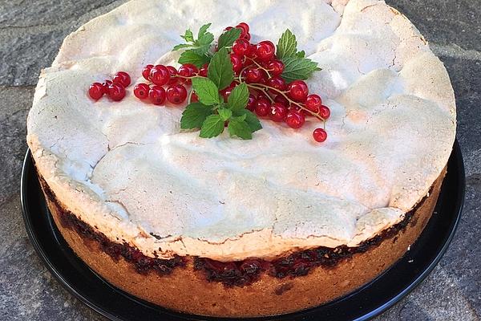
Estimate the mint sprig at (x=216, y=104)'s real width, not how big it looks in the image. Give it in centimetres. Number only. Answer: 5.0
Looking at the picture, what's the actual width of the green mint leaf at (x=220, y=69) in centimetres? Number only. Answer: 1.5
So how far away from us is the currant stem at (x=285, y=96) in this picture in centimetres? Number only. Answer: 62.6
